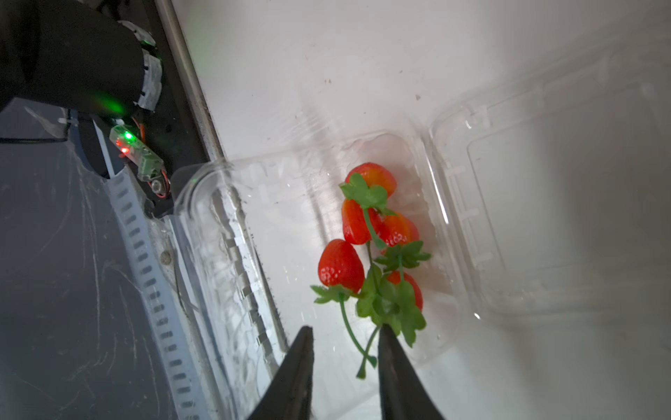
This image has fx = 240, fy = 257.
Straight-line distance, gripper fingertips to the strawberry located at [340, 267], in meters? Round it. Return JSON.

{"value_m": 0.03}

